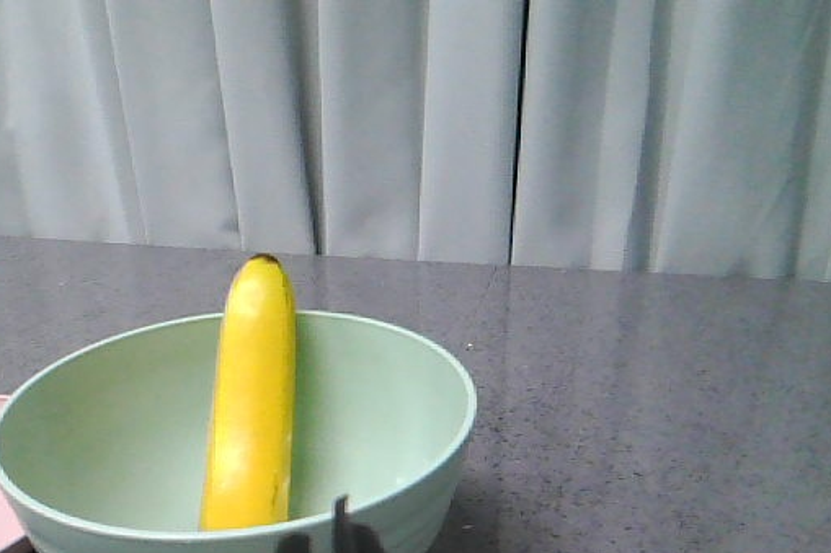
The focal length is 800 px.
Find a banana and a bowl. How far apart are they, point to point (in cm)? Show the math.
Banana: at (255, 387), depth: about 38.0 cm
Bowl: at (98, 441), depth: about 39.2 cm
Difference in the image plane: about 8.1 cm
Depth difference = 39.2 - 38.0 = 1.2 cm
Total distance = sqrt(difference in the image plane^2 + depth difference^2) = sqrt(8.1^2 + 1.2^2) = 8.2 cm
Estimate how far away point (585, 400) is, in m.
0.530
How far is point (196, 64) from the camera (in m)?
0.799
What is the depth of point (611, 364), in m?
0.577
